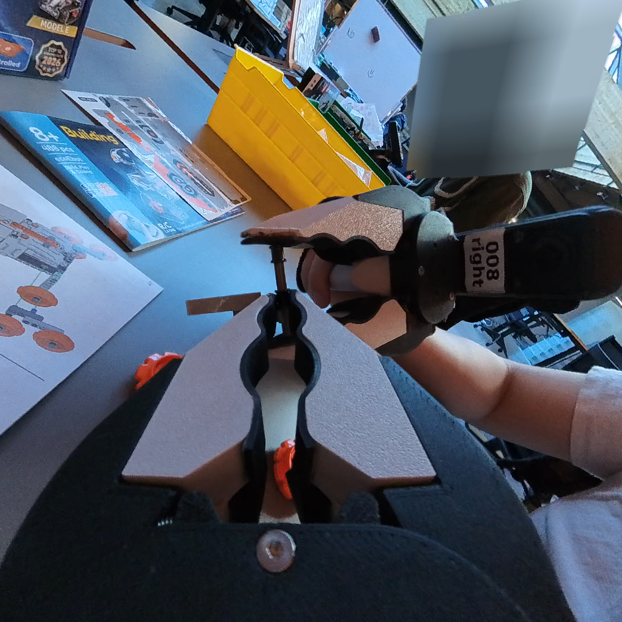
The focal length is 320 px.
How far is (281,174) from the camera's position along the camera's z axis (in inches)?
19.17

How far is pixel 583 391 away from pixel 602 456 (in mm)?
63

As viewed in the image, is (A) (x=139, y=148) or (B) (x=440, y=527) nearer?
(B) (x=440, y=527)

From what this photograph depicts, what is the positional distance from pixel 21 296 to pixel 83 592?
162 mm

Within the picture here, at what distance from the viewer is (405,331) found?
20.6 cm

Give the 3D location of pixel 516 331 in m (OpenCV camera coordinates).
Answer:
(3.026, 0.314, 5.067)

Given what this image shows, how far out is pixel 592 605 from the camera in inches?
9.33

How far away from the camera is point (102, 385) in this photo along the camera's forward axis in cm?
15.2

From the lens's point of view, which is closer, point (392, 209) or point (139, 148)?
point (392, 209)

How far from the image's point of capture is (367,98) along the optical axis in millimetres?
3432

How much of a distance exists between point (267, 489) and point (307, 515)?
2.7 centimetres

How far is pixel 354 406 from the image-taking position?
0.261 ft

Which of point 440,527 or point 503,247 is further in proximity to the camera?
point 503,247

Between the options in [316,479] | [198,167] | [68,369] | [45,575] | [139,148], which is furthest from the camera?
[198,167]

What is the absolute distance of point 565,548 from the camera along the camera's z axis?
0.27 m

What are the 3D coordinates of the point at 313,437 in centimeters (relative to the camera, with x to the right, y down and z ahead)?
(0.0, 2.8, 7.1)

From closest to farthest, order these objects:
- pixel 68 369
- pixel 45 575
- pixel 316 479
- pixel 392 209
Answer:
pixel 45 575, pixel 316 479, pixel 68 369, pixel 392 209

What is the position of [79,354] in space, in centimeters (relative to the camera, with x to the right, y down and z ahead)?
(-11.7, 2.2, 15.2)

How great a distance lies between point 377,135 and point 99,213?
66.52 inches

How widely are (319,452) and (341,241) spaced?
0.12 meters

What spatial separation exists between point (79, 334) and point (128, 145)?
22.2cm

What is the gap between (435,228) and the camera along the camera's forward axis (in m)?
0.21

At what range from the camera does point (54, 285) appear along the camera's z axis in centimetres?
16.5
